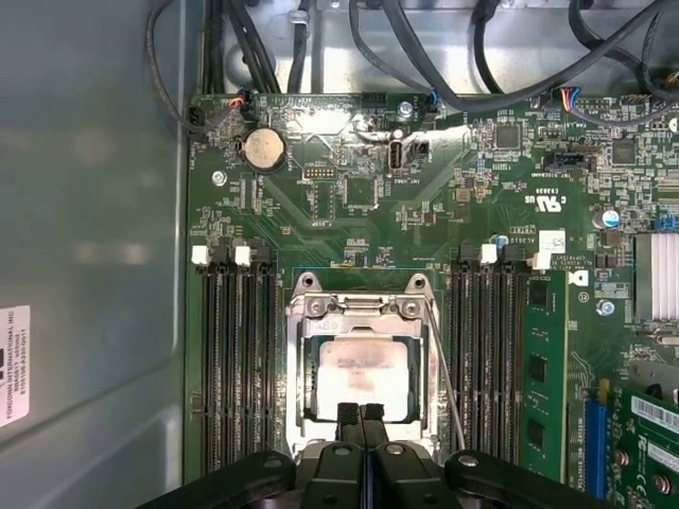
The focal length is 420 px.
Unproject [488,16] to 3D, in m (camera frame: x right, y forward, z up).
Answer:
(0.079, 0.217, 0.126)

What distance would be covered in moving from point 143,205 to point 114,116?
0.038 m

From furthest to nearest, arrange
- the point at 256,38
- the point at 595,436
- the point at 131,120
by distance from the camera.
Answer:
1. the point at 256,38
2. the point at 595,436
3. the point at 131,120

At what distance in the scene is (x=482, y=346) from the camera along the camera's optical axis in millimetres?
207

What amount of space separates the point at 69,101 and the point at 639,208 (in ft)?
0.815

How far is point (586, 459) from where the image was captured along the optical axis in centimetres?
20.6

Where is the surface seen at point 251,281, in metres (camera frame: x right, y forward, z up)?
(-0.042, 0.210, -0.011)

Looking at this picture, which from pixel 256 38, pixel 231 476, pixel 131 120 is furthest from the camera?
pixel 256 38

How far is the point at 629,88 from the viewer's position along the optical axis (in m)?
0.223

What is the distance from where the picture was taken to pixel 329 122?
215mm

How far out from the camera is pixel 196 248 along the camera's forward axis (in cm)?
19.7

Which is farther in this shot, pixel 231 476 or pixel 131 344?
pixel 131 344

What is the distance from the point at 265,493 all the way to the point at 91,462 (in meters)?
0.083

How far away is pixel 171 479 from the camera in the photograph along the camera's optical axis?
0.687 feet

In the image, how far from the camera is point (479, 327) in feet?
0.682

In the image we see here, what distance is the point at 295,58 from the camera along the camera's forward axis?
229mm

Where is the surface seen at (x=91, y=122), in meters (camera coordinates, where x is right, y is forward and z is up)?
(-0.082, 0.140, 0.046)

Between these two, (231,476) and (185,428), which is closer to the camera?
(231,476)

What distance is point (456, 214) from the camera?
21.1 cm

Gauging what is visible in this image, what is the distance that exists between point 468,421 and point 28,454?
0.179 meters

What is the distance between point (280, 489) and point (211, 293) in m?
0.125

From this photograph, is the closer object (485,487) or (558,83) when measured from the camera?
(485,487)

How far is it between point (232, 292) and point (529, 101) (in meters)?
0.178
